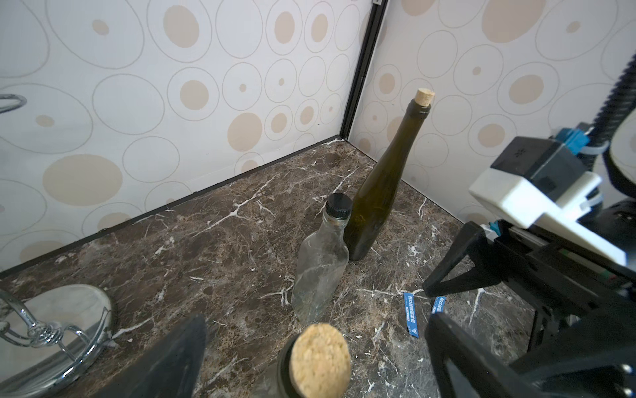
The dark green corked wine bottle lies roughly 31.4 centimetres from the fingertips.
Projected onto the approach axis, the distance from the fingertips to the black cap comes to 14.1 centimetres.
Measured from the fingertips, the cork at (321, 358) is 1.6 centimetres away.
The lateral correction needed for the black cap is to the right.
